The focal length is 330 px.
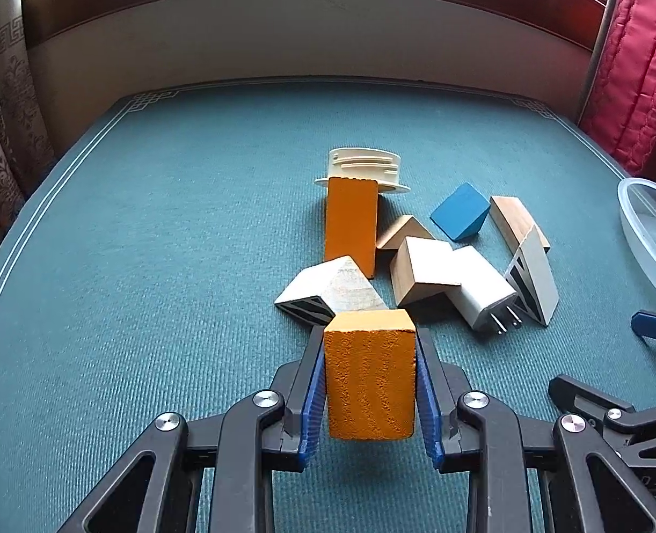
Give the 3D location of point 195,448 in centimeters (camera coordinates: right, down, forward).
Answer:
(-3.6, 4.7, 7.2)

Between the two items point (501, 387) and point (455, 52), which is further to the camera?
point (455, 52)

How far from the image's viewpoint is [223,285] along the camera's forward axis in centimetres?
20.3

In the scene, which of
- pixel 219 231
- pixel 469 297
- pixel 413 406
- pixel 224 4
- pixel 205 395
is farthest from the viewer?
pixel 224 4

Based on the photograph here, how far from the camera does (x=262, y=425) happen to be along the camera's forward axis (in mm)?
78

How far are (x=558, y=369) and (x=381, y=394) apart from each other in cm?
13.2

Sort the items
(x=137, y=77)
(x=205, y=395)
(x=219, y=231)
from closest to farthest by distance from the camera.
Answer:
(x=205, y=395) → (x=219, y=231) → (x=137, y=77)

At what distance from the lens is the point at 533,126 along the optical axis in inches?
15.99

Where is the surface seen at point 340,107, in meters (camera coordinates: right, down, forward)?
(0.012, -0.204, 0.393)

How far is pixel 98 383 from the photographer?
151 mm

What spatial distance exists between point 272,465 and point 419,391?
0.169 ft

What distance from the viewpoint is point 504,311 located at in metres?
0.180

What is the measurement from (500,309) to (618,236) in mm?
215

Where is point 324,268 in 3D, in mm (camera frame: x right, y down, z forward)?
(-2, 1, 182)

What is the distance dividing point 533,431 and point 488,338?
11.6cm

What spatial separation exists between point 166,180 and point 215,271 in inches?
5.34

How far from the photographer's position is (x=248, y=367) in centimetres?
16.7

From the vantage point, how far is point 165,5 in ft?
1.168

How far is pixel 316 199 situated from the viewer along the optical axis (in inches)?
10.33

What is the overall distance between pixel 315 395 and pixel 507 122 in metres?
0.480

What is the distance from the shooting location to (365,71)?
0.478m

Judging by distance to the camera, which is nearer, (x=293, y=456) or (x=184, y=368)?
(x=293, y=456)

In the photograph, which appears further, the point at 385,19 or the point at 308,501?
the point at 385,19
